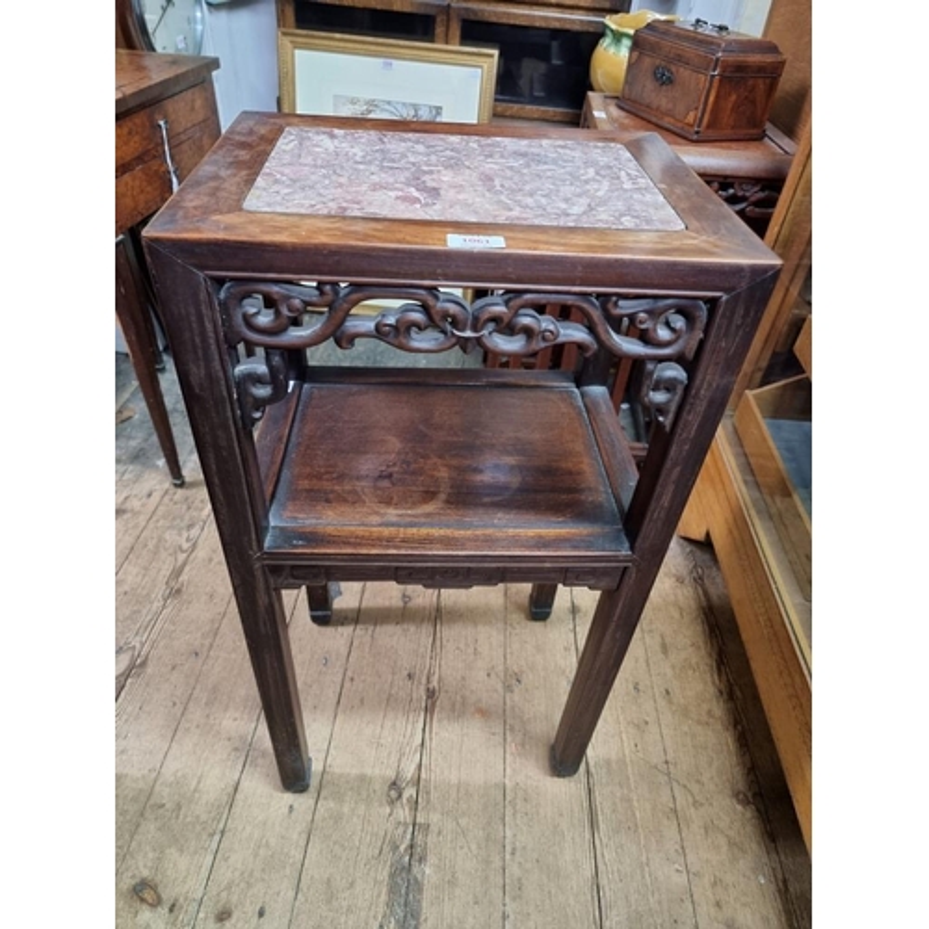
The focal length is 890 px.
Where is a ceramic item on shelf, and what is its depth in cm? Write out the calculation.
Location: (617, 49)
Endpoints: (595, 90), (640, 10)
Span in pixels = sqrt((640 - 595)**2 + (90 - 10)**2) = 92 px
Real span ~ 15.2 cm
Depth = focal length * real span / span in pixels = 890 * 15.2 / 92 = 147.0 cm
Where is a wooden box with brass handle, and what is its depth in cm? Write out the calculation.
Location: (701, 80)
Endpoints: (627, 69), (775, 90)
Span in pixels = sqrt((775 - 627)**2 + (90 - 69)**2) = 149 px
Real span ~ 21.7 cm
Depth = focal length * real span / span in pixels = 890 * 21.7 / 149 = 129.6 cm
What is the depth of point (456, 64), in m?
1.627
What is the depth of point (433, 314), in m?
0.777
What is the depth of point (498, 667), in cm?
131.5
